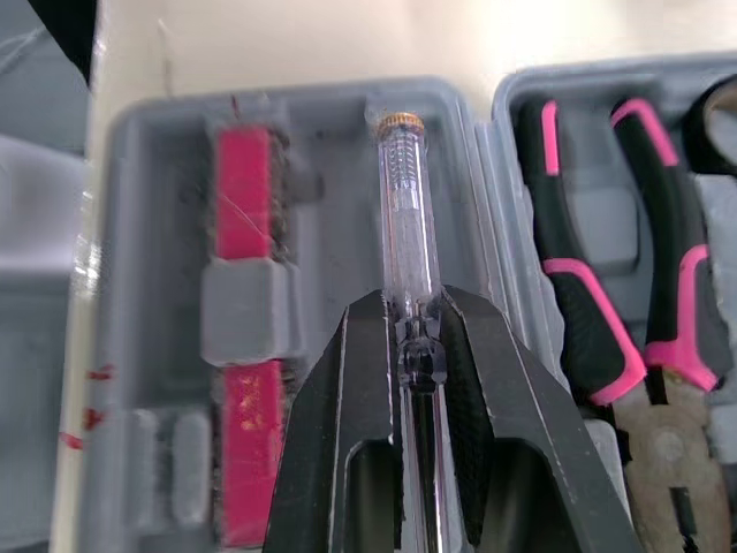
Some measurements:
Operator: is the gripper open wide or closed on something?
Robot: closed on something
Operator: what depth is point 238,204 at
In inches, please. A rough figure will do. Digits only.
Robot: 6
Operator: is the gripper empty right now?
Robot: no, it's holding a clear screwdriver.
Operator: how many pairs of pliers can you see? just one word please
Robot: one
Operator: Give me the direct distance from point 468,95 to the spot near 244,220. In inches, please. A rough figure will do. Digits only.
Robot: 4
Operator: How do point 468,95 and the spot near 244,220 compare, which is closer to the camera?
Robot: spot near 244,220
